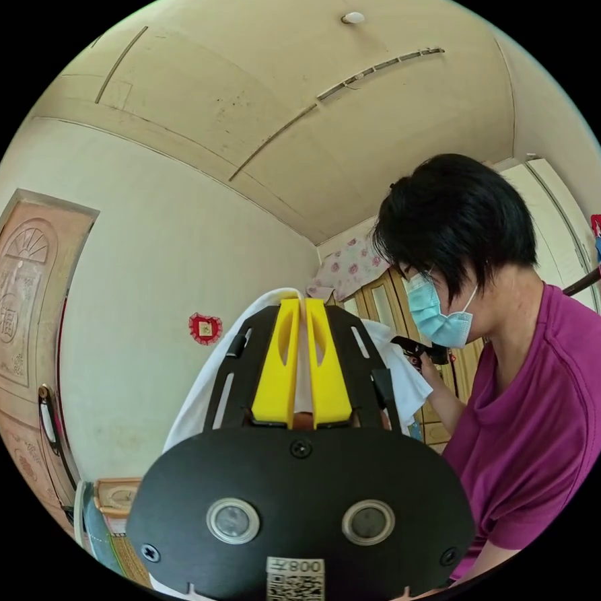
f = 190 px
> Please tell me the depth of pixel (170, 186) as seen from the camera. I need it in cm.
139.5 centimetres.
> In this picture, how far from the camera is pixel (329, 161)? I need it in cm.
178.1 centimetres.
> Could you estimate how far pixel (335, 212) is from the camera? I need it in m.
2.593 metres.
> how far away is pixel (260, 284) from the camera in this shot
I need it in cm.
204.6 centimetres.
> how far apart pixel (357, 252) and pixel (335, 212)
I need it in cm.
69.2 centimetres.
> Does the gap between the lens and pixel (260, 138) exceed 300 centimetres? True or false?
False.
